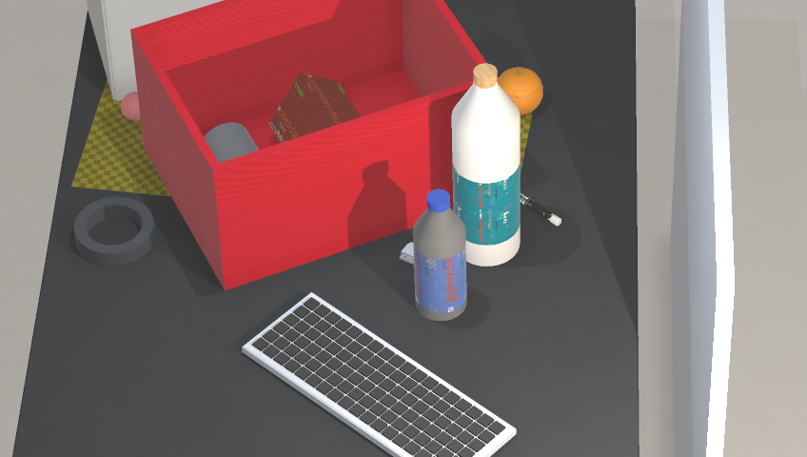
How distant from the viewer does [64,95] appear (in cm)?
560.2

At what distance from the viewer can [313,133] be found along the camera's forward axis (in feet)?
13.653

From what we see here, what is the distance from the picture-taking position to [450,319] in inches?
166.46

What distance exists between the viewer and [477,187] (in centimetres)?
419.0

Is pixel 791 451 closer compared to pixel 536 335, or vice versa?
pixel 536 335

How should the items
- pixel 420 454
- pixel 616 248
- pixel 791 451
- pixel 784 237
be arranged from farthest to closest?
pixel 784 237
pixel 791 451
pixel 616 248
pixel 420 454

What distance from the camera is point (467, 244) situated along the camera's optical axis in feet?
14.026

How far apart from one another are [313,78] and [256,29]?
0.103 metres

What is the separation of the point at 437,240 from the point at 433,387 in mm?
187

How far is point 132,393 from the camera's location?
415.2 cm

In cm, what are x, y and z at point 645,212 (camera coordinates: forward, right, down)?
(536.7, 40.1, -2.6)

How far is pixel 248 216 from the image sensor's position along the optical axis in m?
4.199

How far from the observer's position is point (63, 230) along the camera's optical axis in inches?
171.66

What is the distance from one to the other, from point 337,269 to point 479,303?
19.8 centimetres

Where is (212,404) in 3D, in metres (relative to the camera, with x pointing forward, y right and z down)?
(4.136, -0.244, 0.224)

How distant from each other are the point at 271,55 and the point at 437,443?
669mm

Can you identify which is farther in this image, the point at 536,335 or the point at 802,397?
the point at 802,397
